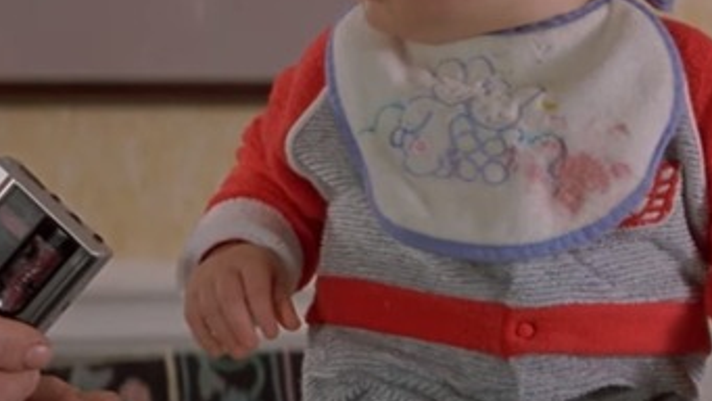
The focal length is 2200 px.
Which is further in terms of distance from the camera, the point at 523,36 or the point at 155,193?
the point at 155,193

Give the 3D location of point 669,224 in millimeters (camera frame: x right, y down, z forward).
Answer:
(162, 12, 1145)

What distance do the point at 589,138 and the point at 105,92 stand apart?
100 cm

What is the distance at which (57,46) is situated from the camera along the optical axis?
2.05 m

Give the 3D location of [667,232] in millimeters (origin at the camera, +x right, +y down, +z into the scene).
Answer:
(160, 17, 1145)

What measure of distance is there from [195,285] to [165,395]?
2.86 feet

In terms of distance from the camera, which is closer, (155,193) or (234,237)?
(234,237)

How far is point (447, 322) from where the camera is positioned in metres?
1.13

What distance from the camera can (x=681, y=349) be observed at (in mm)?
1156

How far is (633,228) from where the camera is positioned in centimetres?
114

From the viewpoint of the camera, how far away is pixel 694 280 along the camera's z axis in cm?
116

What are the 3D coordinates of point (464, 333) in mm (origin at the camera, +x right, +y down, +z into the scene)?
(55, 68, 1127)

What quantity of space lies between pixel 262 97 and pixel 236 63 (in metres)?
0.04

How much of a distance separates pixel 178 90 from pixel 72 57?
0.11 metres

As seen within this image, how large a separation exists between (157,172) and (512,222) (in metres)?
1.02

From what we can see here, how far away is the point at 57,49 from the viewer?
2.05 meters

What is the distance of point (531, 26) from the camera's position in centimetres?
117

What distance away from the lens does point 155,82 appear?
2.07 meters

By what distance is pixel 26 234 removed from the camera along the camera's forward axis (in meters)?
1.05

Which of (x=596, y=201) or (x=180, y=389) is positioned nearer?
(x=596, y=201)

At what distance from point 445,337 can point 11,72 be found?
1.00m
